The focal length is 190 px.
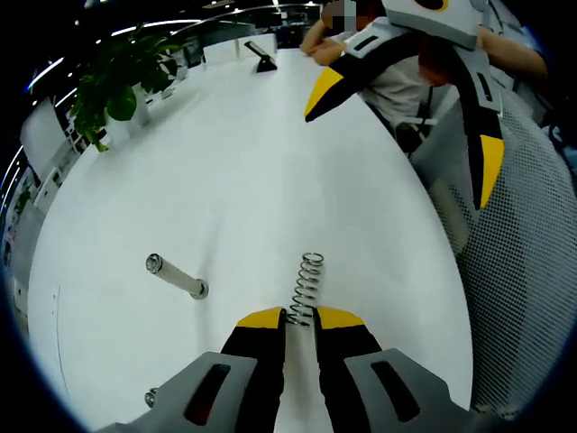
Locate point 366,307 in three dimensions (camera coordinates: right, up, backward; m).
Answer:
(0.052, -0.065, -0.123)

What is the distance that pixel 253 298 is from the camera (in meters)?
0.13

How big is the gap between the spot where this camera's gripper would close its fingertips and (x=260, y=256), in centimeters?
5.5

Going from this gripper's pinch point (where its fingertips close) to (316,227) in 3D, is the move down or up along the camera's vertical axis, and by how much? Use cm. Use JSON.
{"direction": "up", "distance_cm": 5.1}

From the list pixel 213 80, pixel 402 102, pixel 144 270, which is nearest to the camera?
pixel 144 270

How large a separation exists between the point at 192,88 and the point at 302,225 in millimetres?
693

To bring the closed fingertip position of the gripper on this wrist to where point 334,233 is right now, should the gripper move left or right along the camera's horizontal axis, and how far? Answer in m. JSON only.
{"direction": "right", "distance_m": 0.029}

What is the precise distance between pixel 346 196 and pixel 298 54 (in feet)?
3.46

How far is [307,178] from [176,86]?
941 millimetres

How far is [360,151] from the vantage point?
221 millimetres

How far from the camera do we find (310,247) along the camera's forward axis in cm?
15.3

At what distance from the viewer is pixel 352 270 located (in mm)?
140

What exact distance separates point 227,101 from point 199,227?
0.33 meters

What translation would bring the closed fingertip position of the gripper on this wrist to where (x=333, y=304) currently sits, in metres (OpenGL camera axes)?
(0.023, -0.003, -0.011)

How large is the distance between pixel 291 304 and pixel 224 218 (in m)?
0.10

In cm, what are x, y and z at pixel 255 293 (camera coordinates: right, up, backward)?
(-3.0, -5.6, -13.3)

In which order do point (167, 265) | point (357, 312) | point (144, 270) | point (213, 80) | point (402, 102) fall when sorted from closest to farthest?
point (167, 265)
point (357, 312)
point (144, 270)
point (213, 80)
point (402, 102)

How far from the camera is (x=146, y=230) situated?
0.552 ft

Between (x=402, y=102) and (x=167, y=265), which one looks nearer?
(x=167, y=265)

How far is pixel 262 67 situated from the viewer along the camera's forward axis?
20.77 inches

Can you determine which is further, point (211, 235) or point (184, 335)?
point (211, 235)

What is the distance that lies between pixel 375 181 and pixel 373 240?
72 mm

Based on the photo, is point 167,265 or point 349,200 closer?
point 167,265

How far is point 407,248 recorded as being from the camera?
0.480 feet

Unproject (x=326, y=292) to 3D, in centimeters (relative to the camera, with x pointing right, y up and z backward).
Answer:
(2.3, -5.4, -13.2)

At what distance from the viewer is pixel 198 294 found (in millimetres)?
129

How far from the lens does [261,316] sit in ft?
0.30
